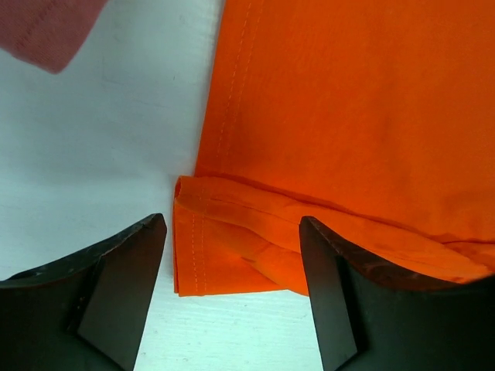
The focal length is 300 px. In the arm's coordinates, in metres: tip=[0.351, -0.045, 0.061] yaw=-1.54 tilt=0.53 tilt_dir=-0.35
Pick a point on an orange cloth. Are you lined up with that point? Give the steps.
Orange cloth: at (349, 119)
Going straight down, the gripper lands at: (222, 199)
Offset right in the image ≈ 0.078 m
Offset up in the image ≈ 0.042 m
Image right, in the arm's axes = (cos(yaw), sin(yaw)) = (cos(-1.54), sin(-1.54)) = (0.031, -1.000)
Image up, in the arm's axes = (-sin(yaw), cos(yaw)) = (1.000, 0.031)
Move = offset right × image right + offset up × image up = 0.078 × (0.031, -1.000) + 0.042 × (1.000, 0.031) = (0.044, -0.077) m
Target = tip + move = (0.351, -0.045) + (0.044, -0.077) = (0.395, -0.122) m
Length of the move = √(0.044² + (-0.077)²) = 0.089 m
Lined up (within 0.02 m)? 0.089 ≥ 0.02, so no
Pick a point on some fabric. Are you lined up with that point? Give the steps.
Fabric: at (43, 32)
Going straight down, the gripper lands at: (222, 199)
Offset right in the image ≈ -0.064 m
Offset up in the image ≈ 0.083 m
Image right, in the arm's axes = (cos(yaw), sin(yaw)) = (cos(-1.54), sin(-1.54)) = (0.031, -1.000)
Image up, in the arm's axes = (-sin(yaw), cos(yaw)) = (1.000, 0.031)
Move = offset right × image right + offset up × image up = -0.064 × (0.031, -1.000) + 0.083 × (1.000, 0.031) = (0.081, 0.067) m
Target = tip + move = (0.351, -0.045) + (0.081, 0.067) = (0.432, 0.022) m
Length of the move = √(0.081² + 0.067²) = 0.105 m
Lined up (within 0.02 m)? 0.105 ≥ 0.02, so no
